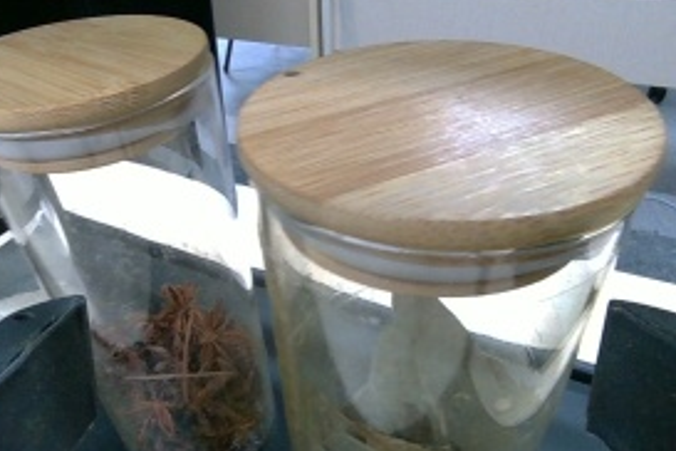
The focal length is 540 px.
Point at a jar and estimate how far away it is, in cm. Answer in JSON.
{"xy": [80, 100], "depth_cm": 11.0}
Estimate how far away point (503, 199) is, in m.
0.069
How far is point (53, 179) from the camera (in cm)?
12.4
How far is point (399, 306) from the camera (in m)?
0.083
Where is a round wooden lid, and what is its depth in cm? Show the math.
Pixel: (429, 144)
Edges: (241, 146), (662, 146)
Size in pixels = 662 - 241 = 421 px
Actual size ~ 6.1 cm
Depth = focal length * actual size / size in pixels = 540 * 6.1 / 421 = 7.8 cm
